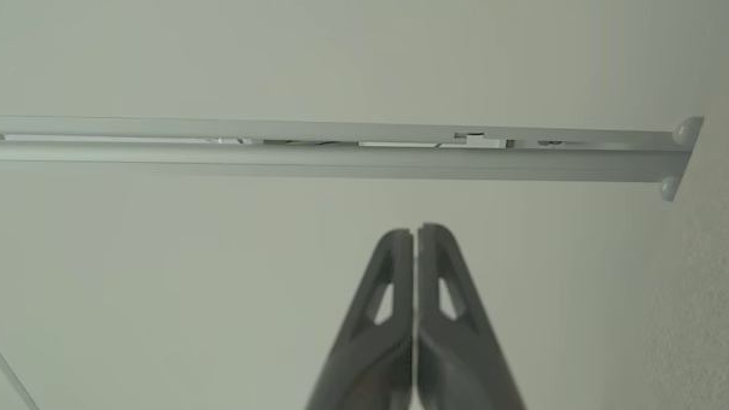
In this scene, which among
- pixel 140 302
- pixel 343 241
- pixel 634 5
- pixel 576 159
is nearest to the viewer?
pixel 634 5

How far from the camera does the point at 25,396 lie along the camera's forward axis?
3.746 feet

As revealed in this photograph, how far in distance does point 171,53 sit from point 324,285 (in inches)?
14.96

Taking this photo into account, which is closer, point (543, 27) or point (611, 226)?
point (543, 27)

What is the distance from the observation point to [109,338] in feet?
3.32

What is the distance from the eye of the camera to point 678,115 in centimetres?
65.7

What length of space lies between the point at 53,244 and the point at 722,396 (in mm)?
860

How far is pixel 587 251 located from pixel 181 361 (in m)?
0.68

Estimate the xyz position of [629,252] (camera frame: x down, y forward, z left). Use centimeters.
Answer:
(6.4, 77.9, -35.7)

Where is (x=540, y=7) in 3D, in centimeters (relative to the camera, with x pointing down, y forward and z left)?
(-20.4, 59.6, -18.1)

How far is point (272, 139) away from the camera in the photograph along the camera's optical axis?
0.74m

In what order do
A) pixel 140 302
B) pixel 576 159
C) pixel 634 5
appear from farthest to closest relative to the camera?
pixel 140 302 → pixel 576 159 → pixel 634 5

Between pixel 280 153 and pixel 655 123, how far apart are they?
1.482ft

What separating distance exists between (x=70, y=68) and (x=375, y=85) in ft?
1.17

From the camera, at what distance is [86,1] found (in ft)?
2.16

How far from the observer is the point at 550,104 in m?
0.67

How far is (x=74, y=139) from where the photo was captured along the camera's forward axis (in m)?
0.78

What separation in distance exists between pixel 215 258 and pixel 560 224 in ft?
1.58

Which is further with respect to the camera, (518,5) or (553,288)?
(553,288)

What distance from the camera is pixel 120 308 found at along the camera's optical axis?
37.82 inches

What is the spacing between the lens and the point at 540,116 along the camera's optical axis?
68.0cm

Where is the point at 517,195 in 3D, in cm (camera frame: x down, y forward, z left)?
(-1.2, 74.1, -19.3)

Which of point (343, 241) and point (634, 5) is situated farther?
point (343, 241)
